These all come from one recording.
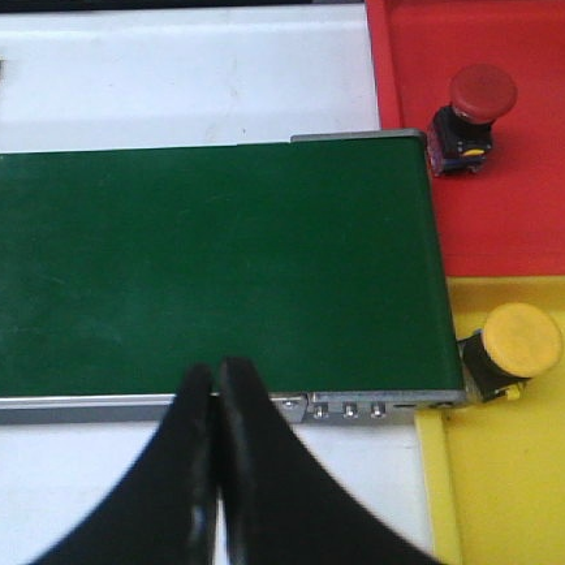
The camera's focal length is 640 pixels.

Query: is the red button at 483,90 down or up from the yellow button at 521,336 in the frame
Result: Up.
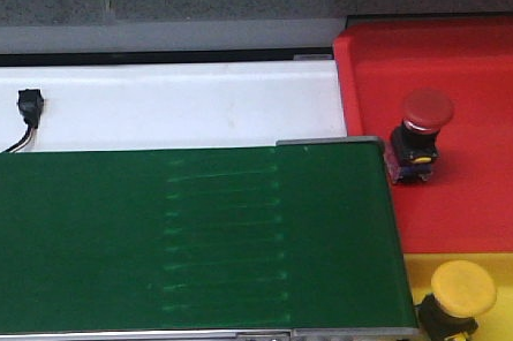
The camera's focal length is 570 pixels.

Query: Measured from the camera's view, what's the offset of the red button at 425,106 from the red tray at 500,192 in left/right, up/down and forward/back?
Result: Left: 8.0 centimetres, up: 6.0 centimetres, back: 4.8 centimetres.
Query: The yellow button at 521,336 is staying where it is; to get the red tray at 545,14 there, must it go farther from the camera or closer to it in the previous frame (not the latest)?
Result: Closer.
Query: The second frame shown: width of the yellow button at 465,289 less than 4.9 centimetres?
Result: Yes.
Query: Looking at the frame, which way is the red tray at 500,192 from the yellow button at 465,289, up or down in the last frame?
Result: Up.
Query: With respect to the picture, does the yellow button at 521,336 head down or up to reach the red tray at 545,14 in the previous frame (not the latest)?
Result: Up.
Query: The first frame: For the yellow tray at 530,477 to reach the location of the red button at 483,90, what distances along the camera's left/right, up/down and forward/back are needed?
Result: Left: 1.8 centimetres, up: 21.7 centimetres, forward: 1.8 centimetres.
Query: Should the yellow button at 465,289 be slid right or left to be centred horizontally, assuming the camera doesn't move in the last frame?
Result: Left.
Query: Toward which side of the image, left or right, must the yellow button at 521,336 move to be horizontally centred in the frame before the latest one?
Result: Left.
